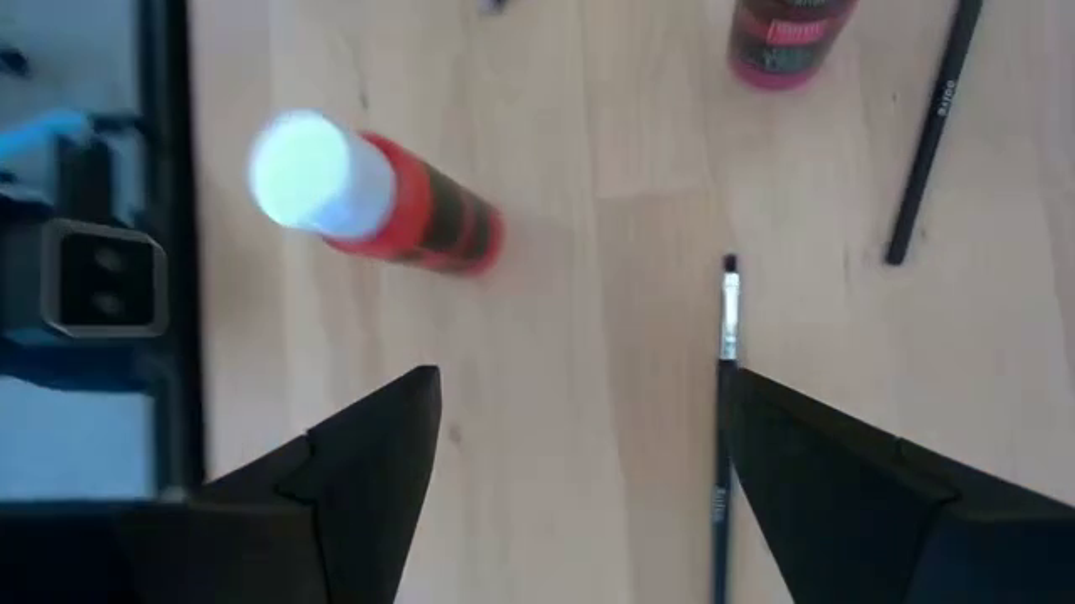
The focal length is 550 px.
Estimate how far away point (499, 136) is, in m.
0.219
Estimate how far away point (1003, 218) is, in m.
0.174
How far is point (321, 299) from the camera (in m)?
0.237
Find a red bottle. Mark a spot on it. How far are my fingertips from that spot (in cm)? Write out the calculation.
Where the fingertips would meet: pixel (588, 391), depth: about 10.9 cm
Red bottle: pixel (341, 185), depth: about 12.4 cm
Ahead = object depth - fingertip depth = 12.4 - 10.9 = 1.5 cm
Right of the fingertips: about -5.4 cm
Down from the fingertips: about -4.4 cm
Straight-line distance = sqrt(ahead^2 + right^2 + down^2) = sqrt(1.5^2 + (-5.4)^2 + (-4.4)^2) = 7.1 cm
